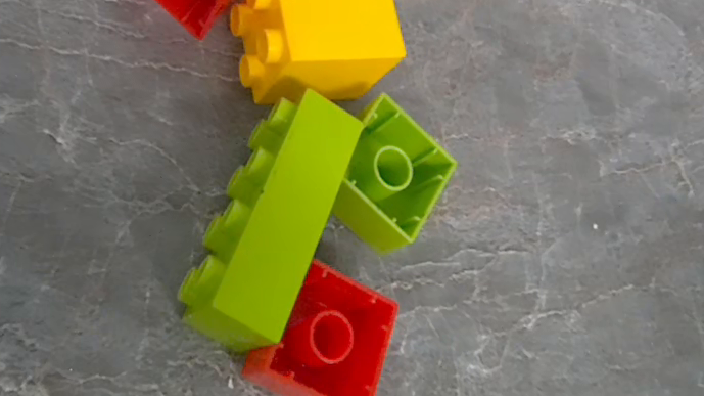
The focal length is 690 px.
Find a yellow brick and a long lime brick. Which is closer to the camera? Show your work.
Yellow brick: pixel (319, 32), depth ≈ 19.8 cm
Long lime brick: pixel (237, 292), depth ≈ 16.9 cm
Comparison: 16.9 < 19.8
Closer to the camera: long lime brick
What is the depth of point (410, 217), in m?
0.208
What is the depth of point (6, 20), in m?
0.195
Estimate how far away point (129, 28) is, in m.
0.209
